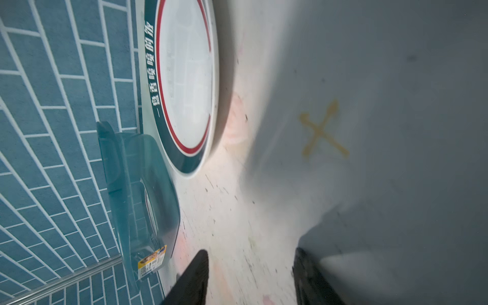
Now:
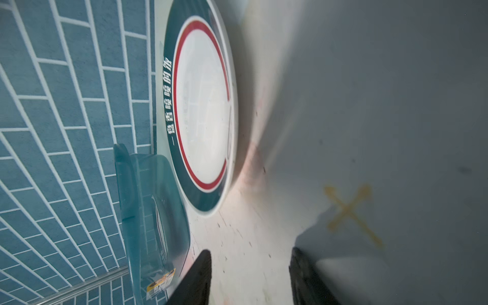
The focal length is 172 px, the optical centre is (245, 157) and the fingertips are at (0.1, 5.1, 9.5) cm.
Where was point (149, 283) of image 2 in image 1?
[139, 260]
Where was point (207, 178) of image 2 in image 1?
[192, 143]
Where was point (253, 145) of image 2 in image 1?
[236, 95]
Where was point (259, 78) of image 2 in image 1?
[239, 23]
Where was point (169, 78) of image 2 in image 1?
[151, 45]
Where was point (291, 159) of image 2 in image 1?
[270, 98]
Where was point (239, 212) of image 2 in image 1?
[224, 169]
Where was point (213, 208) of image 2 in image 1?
[197, 167]
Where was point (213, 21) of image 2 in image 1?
out of view
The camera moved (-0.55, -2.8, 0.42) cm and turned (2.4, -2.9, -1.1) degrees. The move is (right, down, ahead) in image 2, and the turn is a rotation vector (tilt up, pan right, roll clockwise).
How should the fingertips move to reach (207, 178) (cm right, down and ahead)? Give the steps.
Match in image 1: (192, 143)
Lens distortion: small, but non-square pixels can throw off triangulation
Estimated depth: about 17.5 cm
Right of the camera = (x - centre x) * depth / focal length = (207 - 245) * 17.5 / 172 = -3.9 cm
Down from the camera = (y - centre y) * depth / focal length = (178 - 157) * 17.5 / 172 = 2.1 cm
From the fingertips = (right, down, depth) - fingertips = (-3.9, 2.1, 17.5) - (0.1, 5.1, 9.5) = (-4.0, -3.0, 8.0) cm
Is that point where the fingertips would close? no
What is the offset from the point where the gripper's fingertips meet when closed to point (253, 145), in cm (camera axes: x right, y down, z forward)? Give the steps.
Match in image 1: (236, 95)
Lens distortion: small
Without the rotation = (236, 95) rotated by (-2.4, 2.9, 1.1) degrees = (246, 103)
Parallax in y = 103 - 145 = -42 px
Pixels from centre = 103 - 157 = -54 px
Depth = (focal length * move down - pixels from centre * move ahead) / parallax = (172 * (-2.8) - (-54) * 0.42) / (-42) = (-481.6 - (-22.68)) / (-42) = -458.92 / (-42) = 10.9 cm
Right of the camera = (x - centre x) * depth / focal length = (253 - 245) * 10.9 / 172 = 0.5 cm
Down from the camera = (y - centre y) * depth / focal length = (145 - 157) * 10.9 / 172 = -0.8 cm
From the fingertips = (right, down, depth) - fingertips = (0.5, -0.8, 10.9) - (0.1, 5.1, 9.5) = (0.4, -5.9, 1.4) cm
Is that point where the fingertips would close? no
